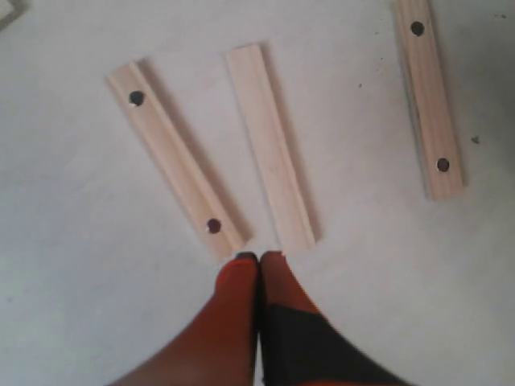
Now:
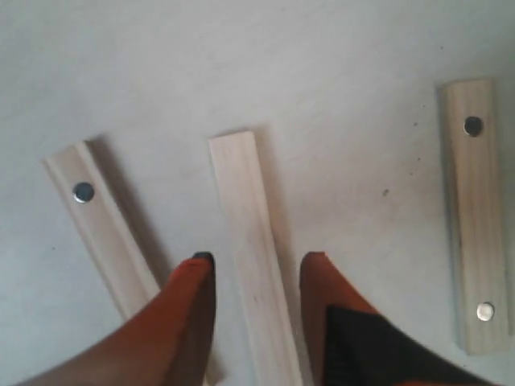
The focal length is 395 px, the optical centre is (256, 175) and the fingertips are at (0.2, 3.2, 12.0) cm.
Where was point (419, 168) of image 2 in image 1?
[383, 65]
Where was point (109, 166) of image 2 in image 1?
[154, 80]
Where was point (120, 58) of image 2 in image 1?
out of view
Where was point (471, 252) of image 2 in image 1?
[426, 120]
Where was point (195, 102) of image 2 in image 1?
[212, 26]
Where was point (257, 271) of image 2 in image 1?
[270, 150]
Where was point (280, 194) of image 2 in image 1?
[282, 92]
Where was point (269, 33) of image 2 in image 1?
out of view
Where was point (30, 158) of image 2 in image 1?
[94, 76]
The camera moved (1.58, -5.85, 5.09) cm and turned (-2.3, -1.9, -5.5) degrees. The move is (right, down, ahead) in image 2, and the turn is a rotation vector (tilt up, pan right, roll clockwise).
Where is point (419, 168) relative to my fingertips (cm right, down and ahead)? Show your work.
Match in image 1: (383, 65)
Lens distortion: small
Without the rotation = (383, 65) rotated by (2.3, 1.9, 5.5) degrees = (410, 60)
Parallax in y = 60 - 168 = -108 px
Pixels from centre = 60 - 175 = -115 px
Depth = (focal length · move down - pixels from centre · move ahead) / parallax = (395 · (-5.85) - (-115) · 5.09) / (-108) = (-2310.75 - (-585.35)) / (-108) = -1725.4 / (-108) = 16.0 cm
Right of the camera = (x - centre x) · depth / focal length = (419 - 256) · 16.0 / 395 = 6.6 cm
Down from the camera = (y - centre y) · depth / focal length = (168 - 175) · 16.0 / 395 = -0.3 cm
From the fingertips = (right, down, depth) - fingertips = (6.6, -0.3, 16.0) - (0.2, 3.2, 12.0) = (6.4, -3.5, 4.0) cm
Between the fingers? no
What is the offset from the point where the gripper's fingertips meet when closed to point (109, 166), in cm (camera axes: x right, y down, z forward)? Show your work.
Match in image 1: (154, 80)
Lens distortion: small
Without the rotation = (154, 80) rotated by (2.3, 1.9, 5.5) degrees = (177, 55)
Parallax in y = 55 - 166 = -111 px
Pixels from centre = 55 - 175 = -120 px
Depth = (focal length · move down - pixels from centre · move ahead) / parallax = (395 · (-5.85) - (-120) · 5.09) / (-111) = (-2310.75 - (-610.8)) / (-111) = -1699.95 / (-111) = 15.3 cm
Right of the camera = (x - centre x) · depth / focal length = (109 - 256) · 15.3 / 395 = -5.7 cm
Down from the camera = (y - centre y) · depth / focal length = (166 - 175) · 15.3 / 395 = -0.3 cm
From the fingertips = (right, down, depth) - fingertips = (-5.7, -0.3, 15.3) - (0.2, 3.2, 12.0) = (-5.9, -3.5, 3.3) cm
Between the fingers? no
